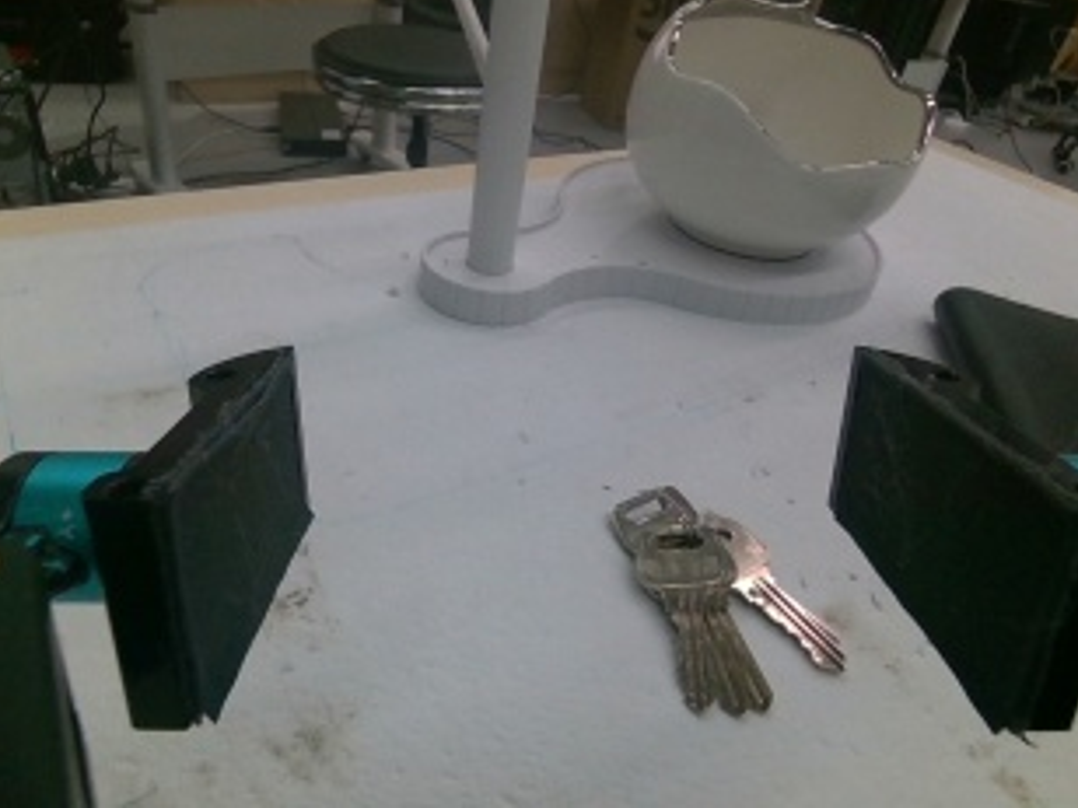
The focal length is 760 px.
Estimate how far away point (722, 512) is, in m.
0.24
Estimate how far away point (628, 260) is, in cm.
34.3
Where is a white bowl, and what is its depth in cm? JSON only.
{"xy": [817, 169], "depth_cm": 31.0}
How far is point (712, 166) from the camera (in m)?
0.33
